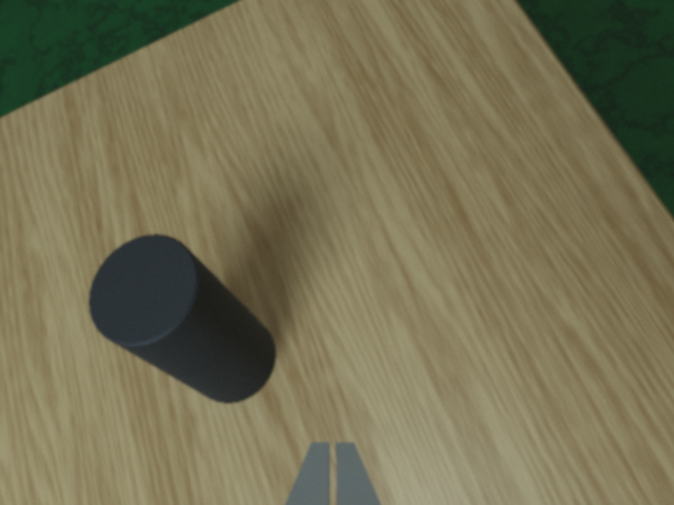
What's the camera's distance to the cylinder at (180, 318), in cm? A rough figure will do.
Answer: 21 cm
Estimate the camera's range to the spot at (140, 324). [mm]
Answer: 215 mm
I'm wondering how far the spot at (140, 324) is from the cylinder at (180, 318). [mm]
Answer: 14 mm
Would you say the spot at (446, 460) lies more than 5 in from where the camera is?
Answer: Yes
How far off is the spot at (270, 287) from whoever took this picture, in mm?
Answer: 307 mm
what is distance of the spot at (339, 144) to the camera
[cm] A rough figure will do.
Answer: 33 cm
